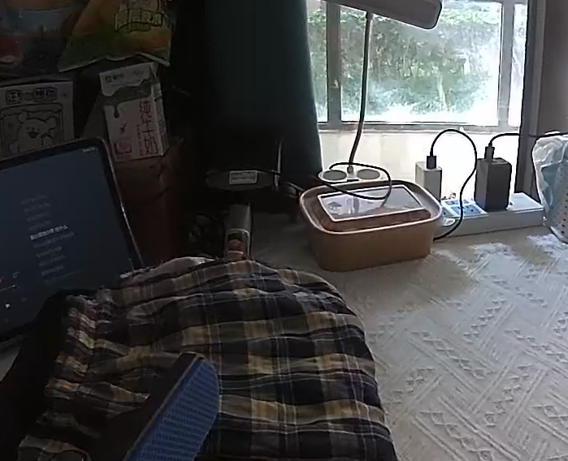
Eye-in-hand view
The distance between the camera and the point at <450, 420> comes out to 0.351 m.
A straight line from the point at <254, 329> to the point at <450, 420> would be 0.165 m long.
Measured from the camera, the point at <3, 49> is 0.551 m away.
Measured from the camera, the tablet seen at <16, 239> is 0.469 m away.
